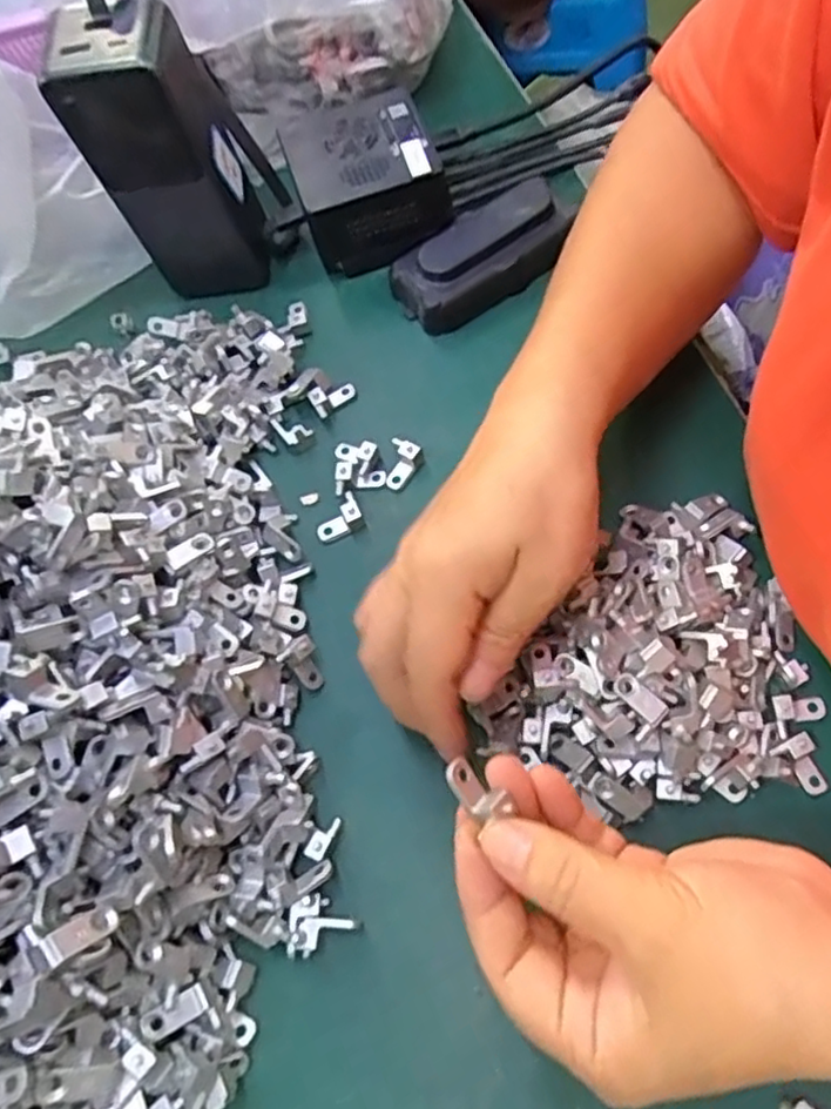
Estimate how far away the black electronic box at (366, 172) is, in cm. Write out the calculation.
Edges: (333, 108), (388, 265)
Actual size ~ 9.3 cm
Apparent size = sqrt((388 - 333)**2 + (265 - 108)**2) = 166 px
Focal length ~ 760 px
Distance = focal length * actual size / apparent size = 760 * 9.3 / 166 = 42.6 cm
